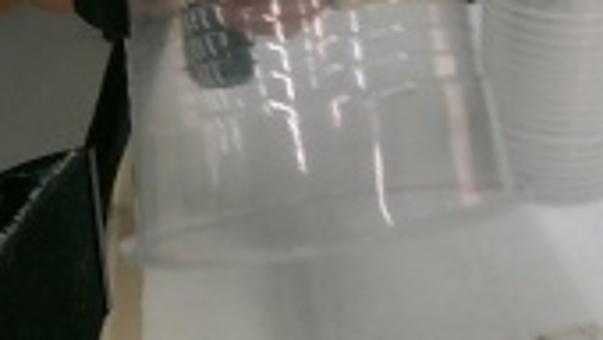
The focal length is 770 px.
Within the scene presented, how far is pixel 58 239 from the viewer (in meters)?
0.09

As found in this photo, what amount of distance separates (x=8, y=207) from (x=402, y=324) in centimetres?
21.7

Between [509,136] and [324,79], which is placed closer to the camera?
[324,79]

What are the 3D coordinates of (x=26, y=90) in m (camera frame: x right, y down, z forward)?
(-0.656, -0.191, 1.847)

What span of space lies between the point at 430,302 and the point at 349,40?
0.20 m

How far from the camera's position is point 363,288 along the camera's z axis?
0.979ft

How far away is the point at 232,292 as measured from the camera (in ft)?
1.00

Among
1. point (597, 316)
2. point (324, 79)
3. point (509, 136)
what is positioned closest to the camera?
point (324, 79)

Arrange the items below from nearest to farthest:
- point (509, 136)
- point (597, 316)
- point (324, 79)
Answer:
1. point (324, 79)
2. point (597, 316)
3. point (509, 136)

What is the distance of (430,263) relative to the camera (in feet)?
1.01

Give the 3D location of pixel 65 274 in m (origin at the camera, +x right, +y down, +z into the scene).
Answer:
(-0.027, 0.012, 0.090)

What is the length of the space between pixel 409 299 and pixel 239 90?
20.0cm

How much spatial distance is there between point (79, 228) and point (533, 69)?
24.9 cm

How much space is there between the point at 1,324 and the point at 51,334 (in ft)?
0.04

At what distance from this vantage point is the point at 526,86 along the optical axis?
0.31 metres

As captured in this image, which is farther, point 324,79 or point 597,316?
point 597,316

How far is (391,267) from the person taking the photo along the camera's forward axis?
307mm

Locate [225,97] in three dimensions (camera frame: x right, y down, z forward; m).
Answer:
(-0.011, -0.010, 0.108)

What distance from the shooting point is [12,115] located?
1751mm

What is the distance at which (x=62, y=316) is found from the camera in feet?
0.29

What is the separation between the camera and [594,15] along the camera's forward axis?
29.0cm

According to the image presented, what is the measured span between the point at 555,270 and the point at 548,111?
65 millimetres
